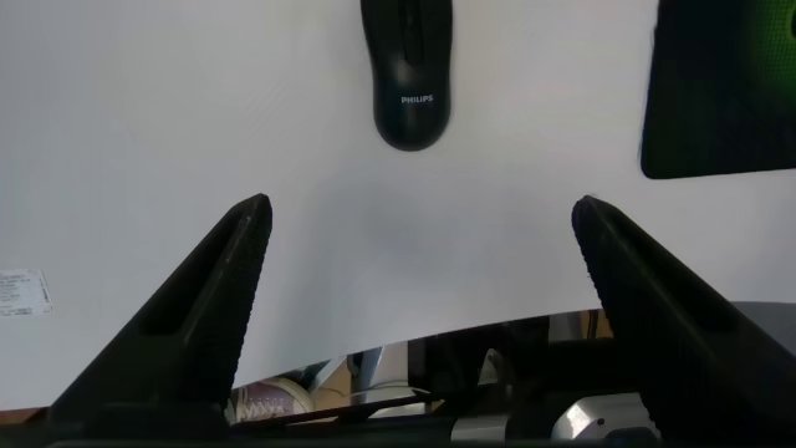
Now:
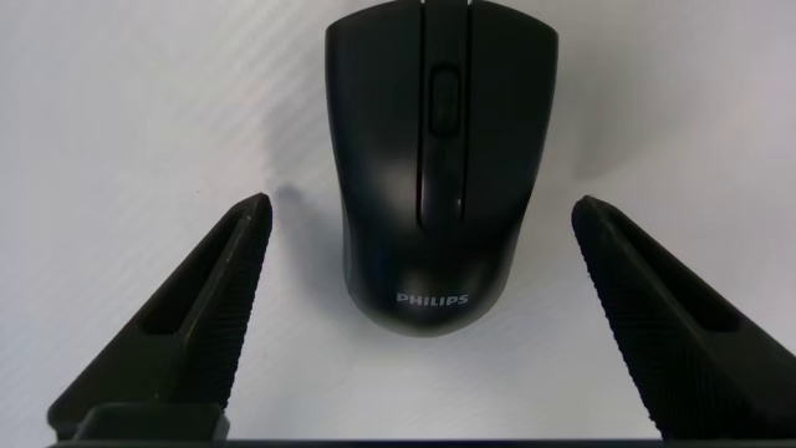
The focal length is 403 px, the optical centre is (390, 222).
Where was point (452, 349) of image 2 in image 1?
[434, 170]
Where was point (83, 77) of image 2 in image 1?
[249, 34]
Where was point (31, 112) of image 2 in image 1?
[222, 54]
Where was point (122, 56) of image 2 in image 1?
[267, 23]
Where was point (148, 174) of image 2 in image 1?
[275, 81]
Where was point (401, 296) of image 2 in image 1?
[404, 102]
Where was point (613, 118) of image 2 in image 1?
[487, 31]
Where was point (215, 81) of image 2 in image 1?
[309, 30]
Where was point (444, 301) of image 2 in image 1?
[423, 102]
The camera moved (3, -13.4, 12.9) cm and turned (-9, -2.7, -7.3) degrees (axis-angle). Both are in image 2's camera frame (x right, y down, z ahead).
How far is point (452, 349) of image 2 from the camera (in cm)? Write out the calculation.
Same point in image 1: (434, 170)
Lens distortion: small
Without the rotation = (434, 170) rotated by (9, 2.7, 7.3) degrees = (466, 111)
Disparity in y = 111 - 349 = -238 px
Pixels from centre = 111 - 222 = -111 px
Depth = (focal length * move down - pixels from centre * move ahead) / disparity = (403 * (-13.4) - (-111) * 12.9) / (-238) = (-5400.2 - (-1431.9)) / (-238) = -3968.3 / (-238) = 16.7 cm
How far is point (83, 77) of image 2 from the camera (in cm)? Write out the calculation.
Same point in image 1: (249, 34)
Lens distortion: small
Without the rotation = (249, 34) rotated by (9, 2.7, 7.3) degrees = (289, -63)
Disparity in x = 289 - 83 = 206 px
Pixels from centre = 289 - 390 = -101 px
Depth = (focal length * move right - pixels from centre * move ahead) / disparity = (403 * 3 - (-101) * 12.9) / 206 = (1209 - (-1302.9)) / 206 = 2511.9 / 206 = 12.2 cm
